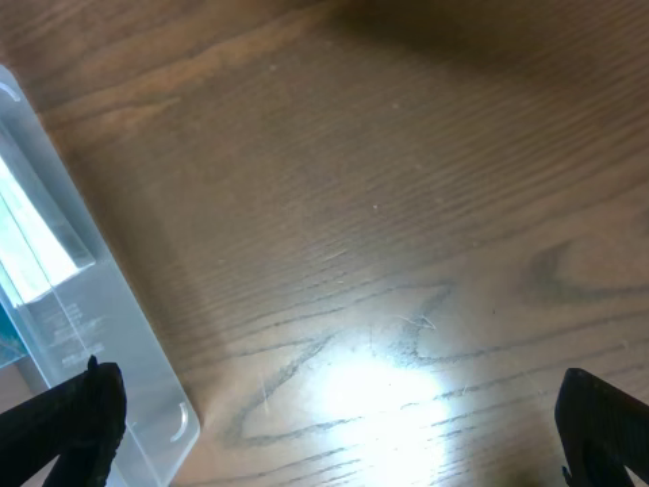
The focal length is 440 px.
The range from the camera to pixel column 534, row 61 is 25.1 centimetres.
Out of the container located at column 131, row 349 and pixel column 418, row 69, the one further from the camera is the container located at column 131, row 349.
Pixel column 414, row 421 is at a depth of 29.7 centimetres.
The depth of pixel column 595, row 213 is 26.0 centimetres.
